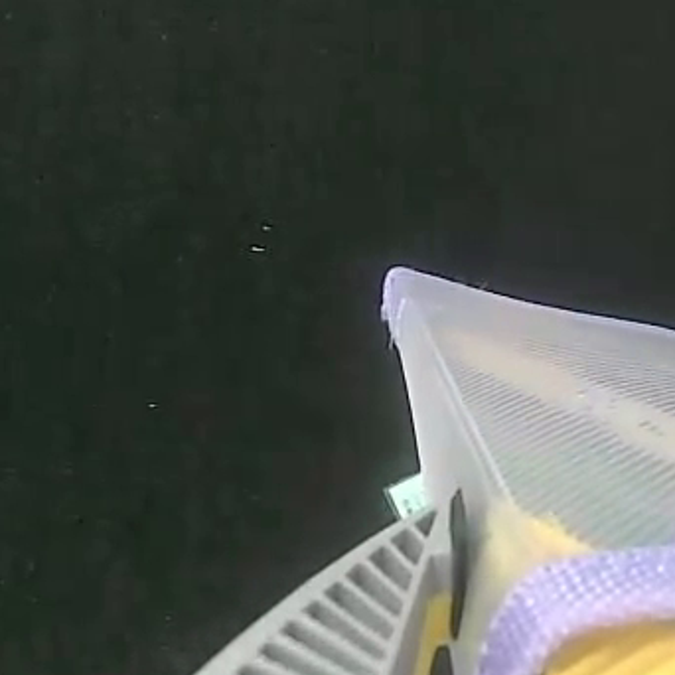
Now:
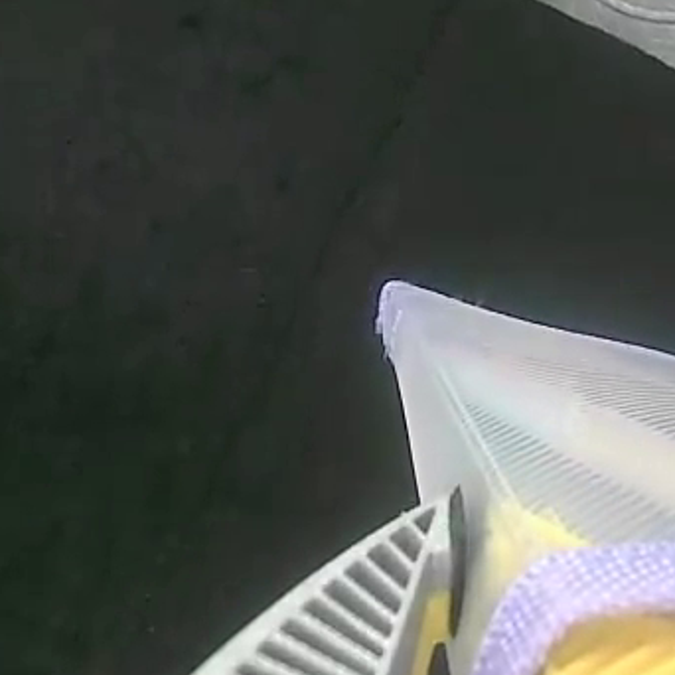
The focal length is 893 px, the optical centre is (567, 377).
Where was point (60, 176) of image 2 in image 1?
out of view
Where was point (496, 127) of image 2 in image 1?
out of view
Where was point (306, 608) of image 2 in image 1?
on the gripper
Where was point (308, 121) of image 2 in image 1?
out of view
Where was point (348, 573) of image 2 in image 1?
on the gripper
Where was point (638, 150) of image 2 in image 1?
out of view
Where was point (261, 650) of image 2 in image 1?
on the gripper
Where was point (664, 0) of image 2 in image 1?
out of view
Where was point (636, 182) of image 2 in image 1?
out of view
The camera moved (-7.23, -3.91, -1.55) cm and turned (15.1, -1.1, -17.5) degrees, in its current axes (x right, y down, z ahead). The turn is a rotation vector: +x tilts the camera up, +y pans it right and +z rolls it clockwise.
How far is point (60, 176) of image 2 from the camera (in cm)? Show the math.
Same point in image 1: out of view, so can't triangulate
Estimated depth ~ 32.1 cm
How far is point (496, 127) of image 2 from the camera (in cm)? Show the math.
Same point in image 1: out of view, so can't triangulate
Estimated depth ~ 37.8 cm
